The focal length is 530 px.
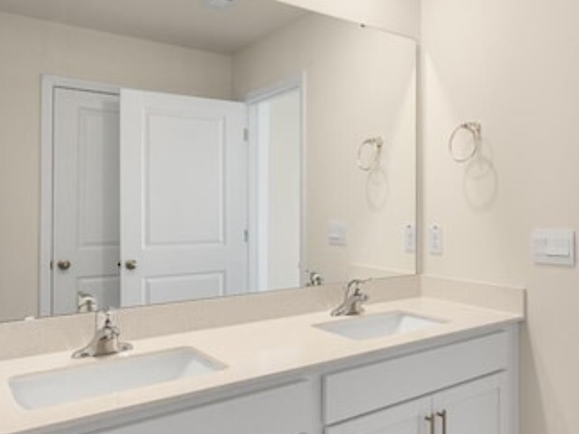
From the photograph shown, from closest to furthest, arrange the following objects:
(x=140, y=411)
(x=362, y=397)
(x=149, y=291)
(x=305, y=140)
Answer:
(x=140, y=411) < (x=362, y=397) < (x=149, y=291) < (x=305, y=140)

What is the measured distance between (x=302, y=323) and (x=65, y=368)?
765 mm

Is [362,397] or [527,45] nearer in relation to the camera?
[362,397]

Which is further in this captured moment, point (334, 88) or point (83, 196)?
point (334, 88)

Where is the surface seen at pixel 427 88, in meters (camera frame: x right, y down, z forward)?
(0.64, -0.59, 2.38)

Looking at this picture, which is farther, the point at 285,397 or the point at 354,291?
the point at 354,291

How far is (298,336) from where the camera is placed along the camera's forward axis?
5.85ft

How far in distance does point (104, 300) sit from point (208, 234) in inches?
15.6

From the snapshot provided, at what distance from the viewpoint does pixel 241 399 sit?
1364 millimetres

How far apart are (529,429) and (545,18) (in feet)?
5.08

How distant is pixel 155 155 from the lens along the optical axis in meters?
1.93

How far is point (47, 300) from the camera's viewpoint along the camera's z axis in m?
1.74

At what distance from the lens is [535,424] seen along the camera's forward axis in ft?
6.16

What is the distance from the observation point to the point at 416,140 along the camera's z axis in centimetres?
241

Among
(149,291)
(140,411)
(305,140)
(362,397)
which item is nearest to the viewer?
(140,411)

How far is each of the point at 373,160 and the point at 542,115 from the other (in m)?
0.77

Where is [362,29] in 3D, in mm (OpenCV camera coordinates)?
(324, -810, 2279)

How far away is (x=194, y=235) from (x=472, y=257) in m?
1.11

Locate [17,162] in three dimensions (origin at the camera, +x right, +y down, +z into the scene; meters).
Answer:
(-0.76, -0.16, 1.71)

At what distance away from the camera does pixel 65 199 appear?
1785mm

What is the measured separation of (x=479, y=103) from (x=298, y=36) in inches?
30.6

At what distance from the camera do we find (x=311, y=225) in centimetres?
224

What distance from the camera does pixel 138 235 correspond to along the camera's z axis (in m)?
1.89
